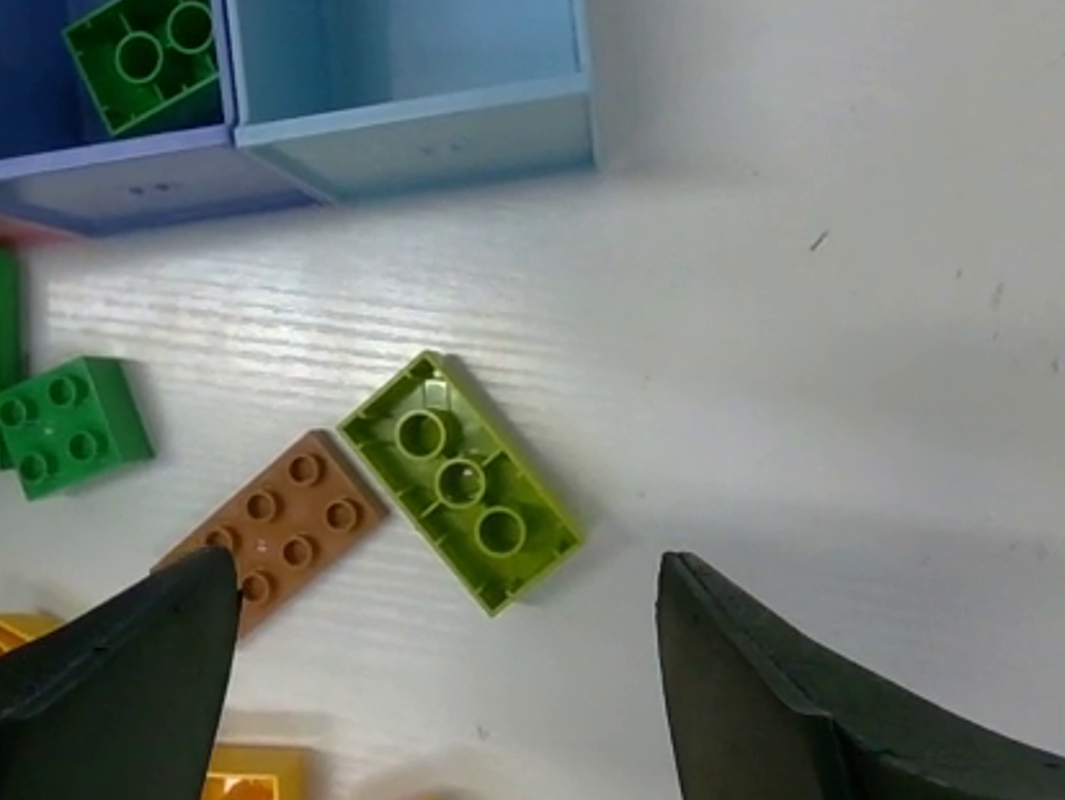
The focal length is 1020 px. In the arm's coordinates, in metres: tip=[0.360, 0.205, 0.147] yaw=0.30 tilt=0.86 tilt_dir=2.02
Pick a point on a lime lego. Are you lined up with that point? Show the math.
Lime lego: pixel (460, 478)
Going straight down, the gripper lands at: (537, 511)
Error right in the picture ≈ -0.020 m
Error up in the picture ≈ 0.008 m
Picture right, in the arm's axes = (cos(yaw), sin(yaw)) = (cos(0.30), sin(0.30)) = (0.955, 0.296)
Picture up, in the arm's axes = (-sin(yaw), cos(yaw)) = (-0.296, 0.955)
Move = error right · picture right + error up · picture up = -0.020 · (0.955, 0.296) + 0.008 · (-0.296, 0.955) = (-0.021, 0.002) m
Goal = tip + move = (0.360, 0.205) + (-0.021, 0.002) = (0.339, 0.207) m
Distance to move = √((-0.021)² + 0.002²) = 0.021 m
Lined up (within 0.02 m)? 0.021 ≥ 0.02, so no
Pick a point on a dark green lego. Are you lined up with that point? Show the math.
Dark green lego: pixel (143, 45)
Going straight down, the gripper lands at: (537, 511)
Error right in the picture ≈ -0.103 m
Error up in the picture ≈ 0.121 m
Picture right, in the arm's axes = (cos(yaw), sin(yaw)) = (cos(0.30), sin(0.30)) = (0.955, 0.296)
Picture up, in the arm's axes = (-sin(yaw), cos(yaw)) = (-0.296, 0.955)
Move = error right · picture right + error up · picture up = -0.103 · (0.955, 0.296) + 0.121 · (-0.296, 0.955) = (-0.134, 0.085) m
Goal = tip + move = (0.360, 0.205) + (-0.134, 0.085) = (0.226, 0.290) m
Distance to move = √((-0.134)² + 0.085²) = 0.159 m
Lined up (within 0.02 m)? 0.159 ≥ 0.02, so no
